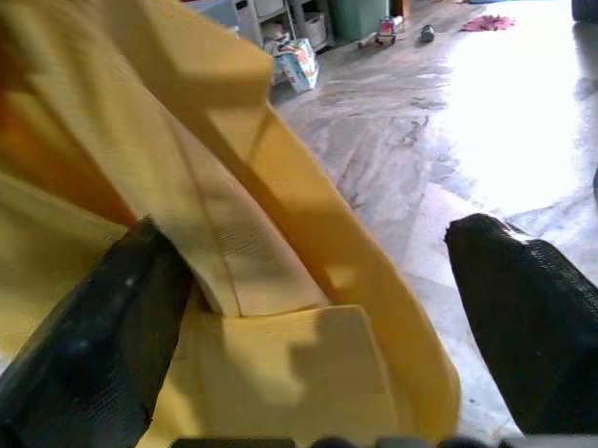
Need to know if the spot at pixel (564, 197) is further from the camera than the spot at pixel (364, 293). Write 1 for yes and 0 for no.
1
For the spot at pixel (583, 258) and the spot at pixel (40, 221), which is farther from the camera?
the spot at pixel (583, 258)
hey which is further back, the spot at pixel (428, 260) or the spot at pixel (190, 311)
the spot at pixel (428, 260)
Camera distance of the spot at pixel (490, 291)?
81 millimeters
